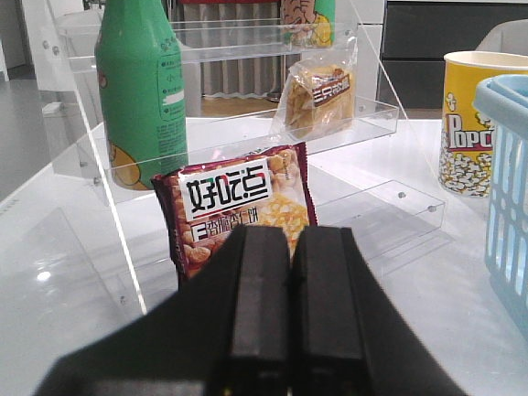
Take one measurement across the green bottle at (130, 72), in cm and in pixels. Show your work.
Physical size ≈ 6.5 cm
Edge pixels: (97, 76), (182, 68)
Size in pixels = √((182 - 97)² + (76 - 68)²) = 85 px
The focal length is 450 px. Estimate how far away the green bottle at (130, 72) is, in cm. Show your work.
Distance from the camera = focal length · physical size / size in pixels = 450 · 6.5 / 85 = 34.4 cm
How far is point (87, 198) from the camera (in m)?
0.58
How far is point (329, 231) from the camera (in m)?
0.11
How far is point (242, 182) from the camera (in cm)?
37.2
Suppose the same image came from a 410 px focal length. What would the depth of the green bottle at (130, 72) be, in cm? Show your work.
Distance from the camera = focal length · physical size / size in pixels = 410 · 6.5 / 85 = 31.4 cm
